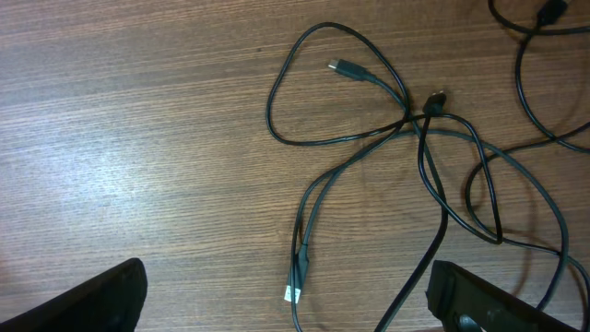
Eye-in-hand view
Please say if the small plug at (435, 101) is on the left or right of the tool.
Right.
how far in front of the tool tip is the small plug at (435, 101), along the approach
17.1 cm.
